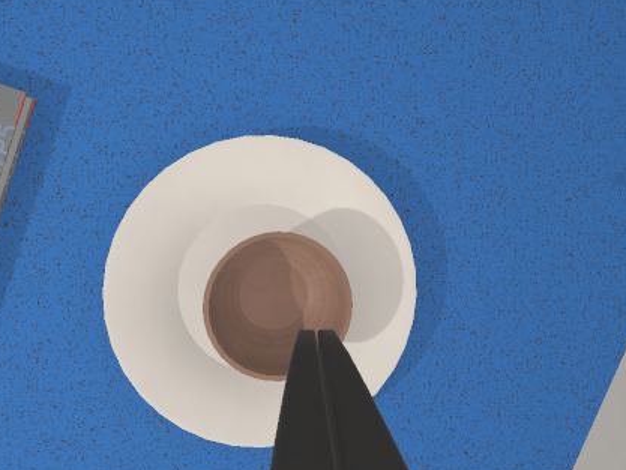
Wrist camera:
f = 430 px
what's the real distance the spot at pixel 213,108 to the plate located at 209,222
69 mm

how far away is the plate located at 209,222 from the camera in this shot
253 mm

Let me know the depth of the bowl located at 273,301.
260 mm

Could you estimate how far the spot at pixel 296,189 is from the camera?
257 mm

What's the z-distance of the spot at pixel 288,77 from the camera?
261 mm

